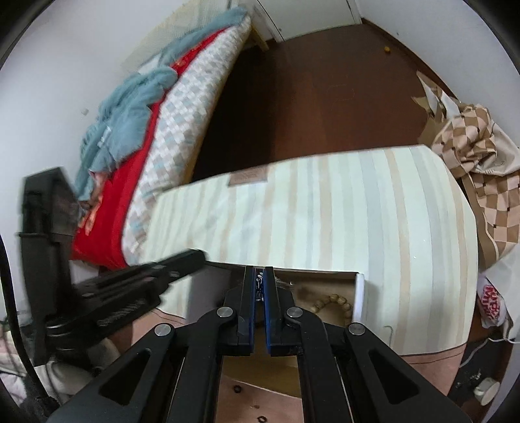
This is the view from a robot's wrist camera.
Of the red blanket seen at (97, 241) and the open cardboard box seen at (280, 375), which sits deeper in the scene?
the red blanket
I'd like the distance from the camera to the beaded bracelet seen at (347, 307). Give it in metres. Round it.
0.19 meters
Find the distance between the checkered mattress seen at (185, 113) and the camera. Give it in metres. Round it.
0.55 meters
